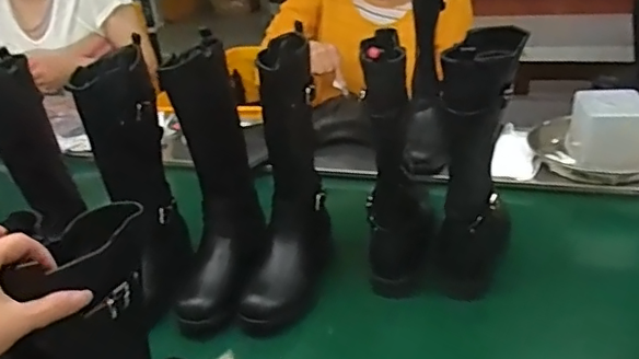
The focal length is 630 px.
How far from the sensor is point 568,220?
109.6 cm

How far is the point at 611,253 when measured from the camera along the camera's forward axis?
3.521ft

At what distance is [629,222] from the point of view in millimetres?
1055

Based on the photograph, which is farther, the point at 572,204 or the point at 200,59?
the point at 572,204

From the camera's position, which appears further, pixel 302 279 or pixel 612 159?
pixel 612 159

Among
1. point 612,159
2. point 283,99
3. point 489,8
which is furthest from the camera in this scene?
point 489,8

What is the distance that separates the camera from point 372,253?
845 mm

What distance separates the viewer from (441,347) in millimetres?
881

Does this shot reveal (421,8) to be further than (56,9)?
No

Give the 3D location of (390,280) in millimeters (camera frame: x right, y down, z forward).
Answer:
(96, 137, 849)

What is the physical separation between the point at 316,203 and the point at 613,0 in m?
1.620

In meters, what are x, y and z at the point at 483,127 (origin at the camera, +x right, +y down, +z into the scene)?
(0.198, -0.063, 0.758)

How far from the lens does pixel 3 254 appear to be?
0.450m

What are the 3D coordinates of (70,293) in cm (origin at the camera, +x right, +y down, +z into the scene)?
(-18.6, 8.5, 46.8)

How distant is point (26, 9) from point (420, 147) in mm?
1033

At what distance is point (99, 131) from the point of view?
2.598ft

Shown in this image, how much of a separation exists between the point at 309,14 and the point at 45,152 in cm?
76.1

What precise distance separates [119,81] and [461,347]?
1.925ft

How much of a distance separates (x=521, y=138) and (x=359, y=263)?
474 mm

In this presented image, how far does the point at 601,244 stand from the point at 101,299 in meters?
0.877

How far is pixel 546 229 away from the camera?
1110mm

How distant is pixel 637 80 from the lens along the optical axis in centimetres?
151.1

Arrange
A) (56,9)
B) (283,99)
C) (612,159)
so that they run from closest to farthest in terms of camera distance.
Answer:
(283,99), (612,159), (56,9)
